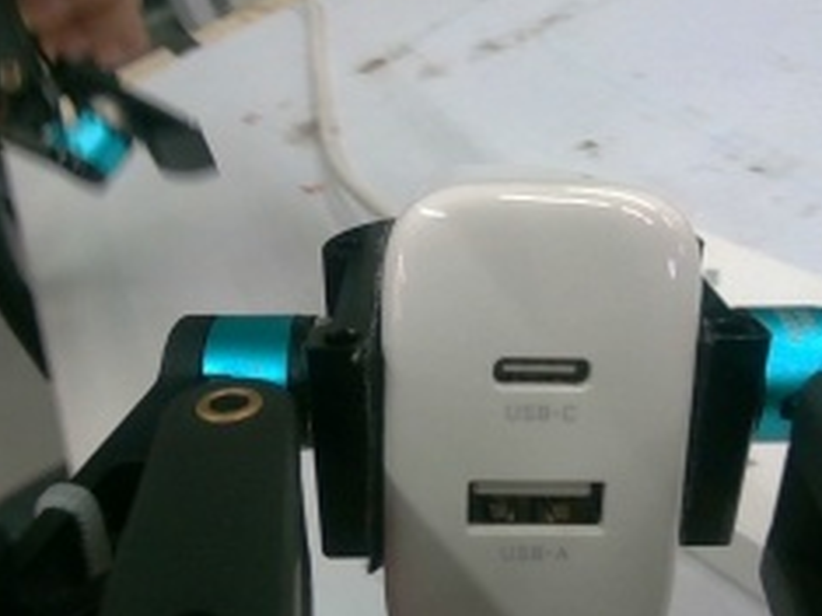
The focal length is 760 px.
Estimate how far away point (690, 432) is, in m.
0.090
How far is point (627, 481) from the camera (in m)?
0.086
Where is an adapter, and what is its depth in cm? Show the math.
Pixel: (540, 274)
Edges: (386, 428), (687, 428)
Apparent span = 687 - 386 = 301 px
Real span: about 3.4 cm
Distance = focal length * real span / apparent span = 760 * 3.4 / 301 = 8.6 cm
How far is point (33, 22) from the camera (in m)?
0.215
